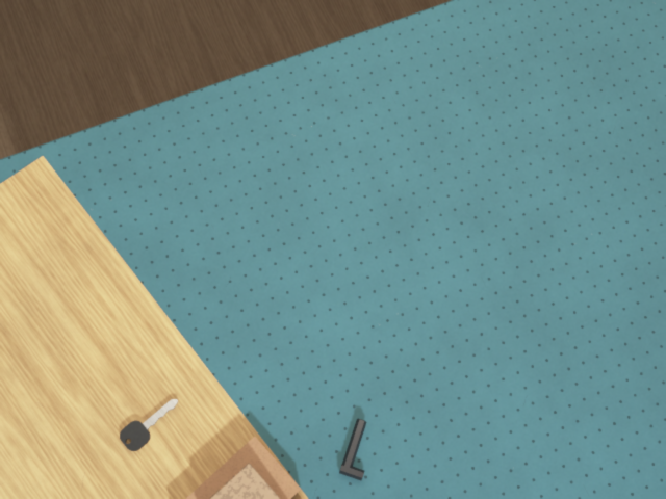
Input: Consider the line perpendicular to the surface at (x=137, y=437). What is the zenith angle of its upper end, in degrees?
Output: 0
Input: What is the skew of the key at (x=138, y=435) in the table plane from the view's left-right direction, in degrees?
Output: 42
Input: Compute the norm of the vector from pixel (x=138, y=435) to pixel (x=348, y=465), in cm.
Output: 15.1
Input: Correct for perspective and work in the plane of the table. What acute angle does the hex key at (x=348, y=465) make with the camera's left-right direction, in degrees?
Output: 71
